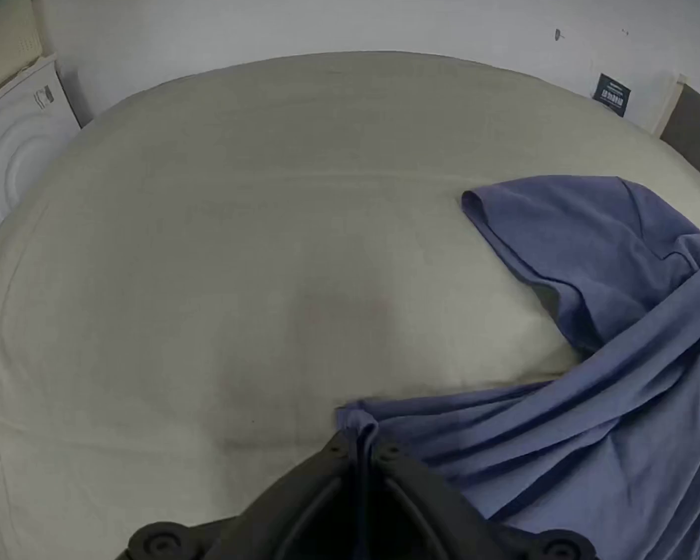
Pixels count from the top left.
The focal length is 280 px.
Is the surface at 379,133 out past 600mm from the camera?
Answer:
no
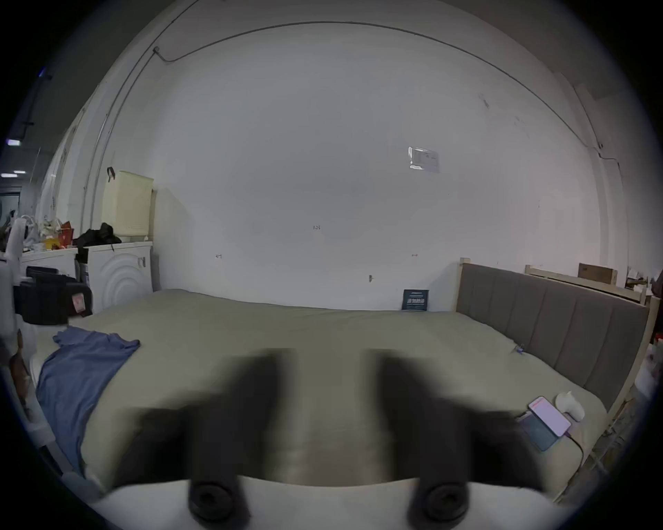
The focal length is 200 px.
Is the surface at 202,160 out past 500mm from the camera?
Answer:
yes
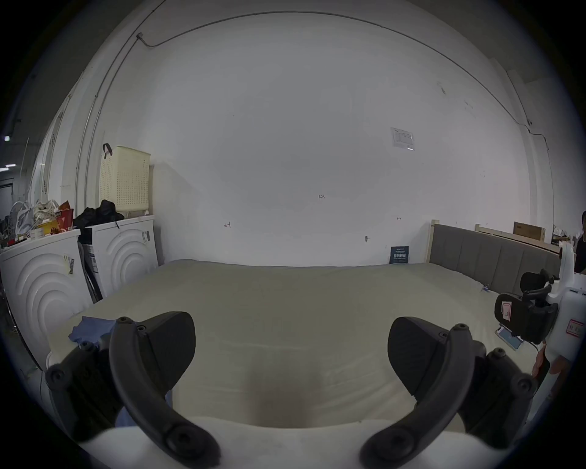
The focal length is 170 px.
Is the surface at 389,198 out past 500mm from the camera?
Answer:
yes
